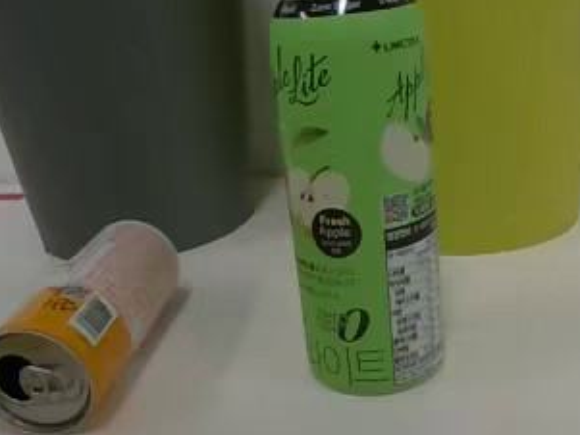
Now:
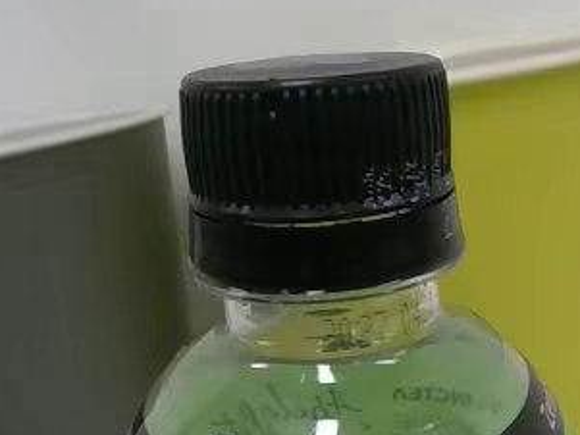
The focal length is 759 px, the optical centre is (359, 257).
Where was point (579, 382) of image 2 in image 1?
[528, 79]
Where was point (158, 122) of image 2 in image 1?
out of view
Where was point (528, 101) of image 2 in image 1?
out of view
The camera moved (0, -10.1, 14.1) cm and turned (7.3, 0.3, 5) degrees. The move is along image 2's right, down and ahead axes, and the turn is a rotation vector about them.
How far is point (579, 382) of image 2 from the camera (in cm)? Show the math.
In image 1: (528, 79)
Lens distortion: small
With the camera's turn undone = (528, 79) rotated by (-7.3, -0.3, -5) degrees = (508, 165)
Shift in y = 165 - 382 = -217 px
Pixels from centre = 165 - 257 = -92 px
Depth = (focal length * move down - pixels from centre * move ahead) / shift = (759 * (-10.1) - (-92) * 14.1) / (-217) = (-7665.9 - (-1297.2)) / (-217) = -6368.7 / (-217) = 29.3 cm
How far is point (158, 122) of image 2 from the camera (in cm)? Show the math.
In image 1: out of view, so can't triangulate
Estimated depth ≈ 35.9 cm
